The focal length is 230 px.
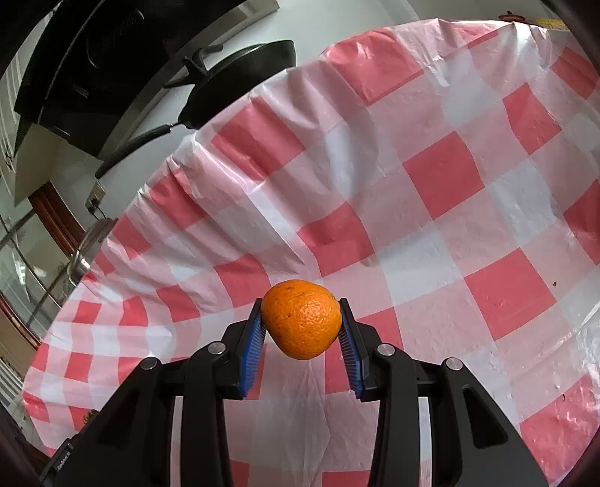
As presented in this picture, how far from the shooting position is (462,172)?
13.8 cm

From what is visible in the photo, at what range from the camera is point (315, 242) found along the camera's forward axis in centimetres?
21.0

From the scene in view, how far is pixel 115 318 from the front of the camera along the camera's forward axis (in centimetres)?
26.8

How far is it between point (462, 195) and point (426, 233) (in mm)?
44

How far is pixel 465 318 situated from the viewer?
0.11m

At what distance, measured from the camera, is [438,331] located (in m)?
0.12

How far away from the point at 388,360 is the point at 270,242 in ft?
0.50

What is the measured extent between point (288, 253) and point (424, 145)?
0.486 feet

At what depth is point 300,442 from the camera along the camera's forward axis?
4.32 inches

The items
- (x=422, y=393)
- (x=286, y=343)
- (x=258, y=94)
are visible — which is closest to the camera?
(x=422, y=393)

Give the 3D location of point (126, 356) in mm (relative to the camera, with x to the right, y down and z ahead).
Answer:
(-260, 158, 246)

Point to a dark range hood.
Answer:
(94, 56)

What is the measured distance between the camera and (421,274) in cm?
15.6

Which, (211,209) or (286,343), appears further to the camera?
(211,209)

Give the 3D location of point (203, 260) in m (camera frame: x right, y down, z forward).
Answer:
(-0.104, 0.010, 0.231)

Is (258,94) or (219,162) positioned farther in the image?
(219,162)

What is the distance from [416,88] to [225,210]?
17.5 centimetres

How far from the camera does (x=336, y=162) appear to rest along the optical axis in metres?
0.16
